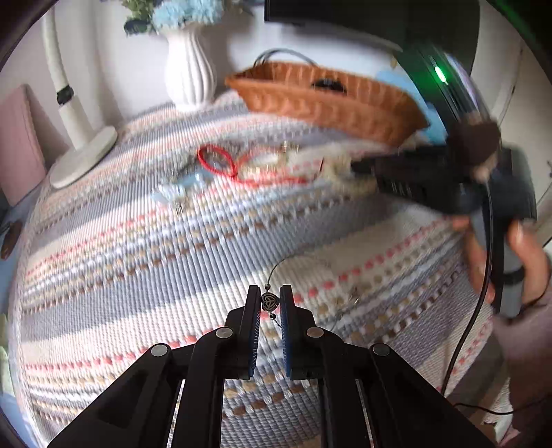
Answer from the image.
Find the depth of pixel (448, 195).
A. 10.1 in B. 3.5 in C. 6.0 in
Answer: B. 3.5 in
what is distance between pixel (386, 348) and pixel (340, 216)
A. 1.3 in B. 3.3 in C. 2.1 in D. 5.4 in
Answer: D. 5.4 in
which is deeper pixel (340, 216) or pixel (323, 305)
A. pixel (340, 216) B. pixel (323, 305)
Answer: A. pixel (340, 216)
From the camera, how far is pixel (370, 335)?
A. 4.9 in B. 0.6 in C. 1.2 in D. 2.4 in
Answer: A. 4.9 in
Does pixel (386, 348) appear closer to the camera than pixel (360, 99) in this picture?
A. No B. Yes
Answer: B. Yes
